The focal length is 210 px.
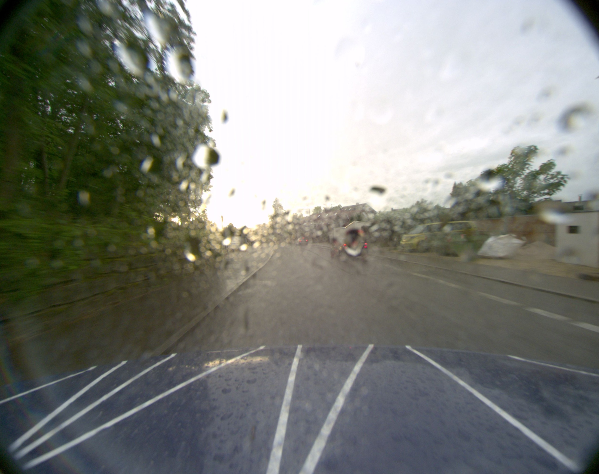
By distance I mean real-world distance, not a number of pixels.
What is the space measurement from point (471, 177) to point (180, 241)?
29977mm

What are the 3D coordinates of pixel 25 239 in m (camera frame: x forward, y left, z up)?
(3.64, 4.76, 0.00)

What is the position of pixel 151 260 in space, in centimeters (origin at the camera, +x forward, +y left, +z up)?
(658, 466, -66)

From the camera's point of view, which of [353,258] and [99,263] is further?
[353,258]

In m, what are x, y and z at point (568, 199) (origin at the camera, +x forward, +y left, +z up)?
(29.79, -37.88, 5.59)

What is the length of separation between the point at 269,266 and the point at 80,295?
8.32 m

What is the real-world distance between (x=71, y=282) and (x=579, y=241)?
1444cm

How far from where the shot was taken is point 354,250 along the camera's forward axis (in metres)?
11.5

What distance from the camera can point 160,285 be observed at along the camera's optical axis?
6.79 m

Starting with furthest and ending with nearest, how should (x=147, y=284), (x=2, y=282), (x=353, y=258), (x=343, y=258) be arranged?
(x=343, y=258), (x=353, y=258), (x=147, y=284), (x=2, y=282)

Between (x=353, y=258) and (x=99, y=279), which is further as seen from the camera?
(x=353, y=258)

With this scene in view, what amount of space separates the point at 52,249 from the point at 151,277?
2.68 metres

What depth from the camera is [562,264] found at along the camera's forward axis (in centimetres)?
760

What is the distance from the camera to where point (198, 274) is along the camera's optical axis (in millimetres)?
9312

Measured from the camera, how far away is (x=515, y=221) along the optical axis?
12390mm

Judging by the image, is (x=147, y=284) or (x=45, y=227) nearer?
(x=45, y=227)

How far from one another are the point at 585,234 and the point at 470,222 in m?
6.57

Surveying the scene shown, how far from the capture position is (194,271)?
30.2 feet

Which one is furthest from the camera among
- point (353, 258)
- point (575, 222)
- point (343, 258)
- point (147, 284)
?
point (343, 258)

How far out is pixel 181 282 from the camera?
774 cm

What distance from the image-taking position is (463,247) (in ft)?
33.8

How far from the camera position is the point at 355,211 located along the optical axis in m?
53.8

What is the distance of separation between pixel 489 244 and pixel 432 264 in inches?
109
